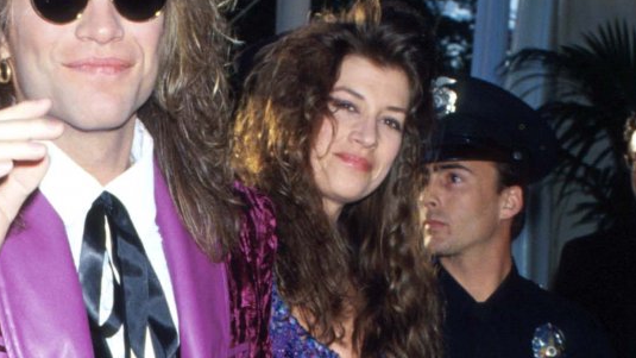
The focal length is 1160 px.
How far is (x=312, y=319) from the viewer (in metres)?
2.72

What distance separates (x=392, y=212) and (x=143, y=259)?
1.10 metres

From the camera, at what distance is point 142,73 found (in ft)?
6.61

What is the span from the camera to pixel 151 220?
2204 millimetres

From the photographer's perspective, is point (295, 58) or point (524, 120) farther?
point (524, 120)

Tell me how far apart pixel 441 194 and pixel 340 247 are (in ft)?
2.94

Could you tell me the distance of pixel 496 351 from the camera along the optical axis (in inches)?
129

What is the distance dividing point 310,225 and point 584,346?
1065 millimetres

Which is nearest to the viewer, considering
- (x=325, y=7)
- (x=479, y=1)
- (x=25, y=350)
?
(x=25, y=350)

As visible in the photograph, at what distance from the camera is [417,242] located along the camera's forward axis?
3049mm

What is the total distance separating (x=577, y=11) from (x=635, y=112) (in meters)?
0.85

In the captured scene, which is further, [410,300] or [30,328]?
[410,300]

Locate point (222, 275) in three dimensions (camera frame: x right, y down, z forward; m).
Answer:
(-0.18, 0.19, 2.24)

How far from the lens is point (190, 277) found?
2145 millimetres

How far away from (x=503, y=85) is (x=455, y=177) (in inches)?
105

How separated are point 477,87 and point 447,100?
0.85ft

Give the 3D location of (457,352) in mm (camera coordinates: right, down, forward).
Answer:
(381, 477, 3241)

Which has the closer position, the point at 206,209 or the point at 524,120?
the point at 206,209

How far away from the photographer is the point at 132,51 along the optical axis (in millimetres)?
1995

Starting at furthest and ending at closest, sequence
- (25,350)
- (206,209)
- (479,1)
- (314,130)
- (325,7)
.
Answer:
(479,1), (325,7), (314,130), (206,209), (25,350)

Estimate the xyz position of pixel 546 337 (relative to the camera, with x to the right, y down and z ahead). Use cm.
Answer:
(65, 45, 338)

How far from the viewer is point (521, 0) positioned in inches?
256

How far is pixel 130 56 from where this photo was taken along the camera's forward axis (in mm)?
1989
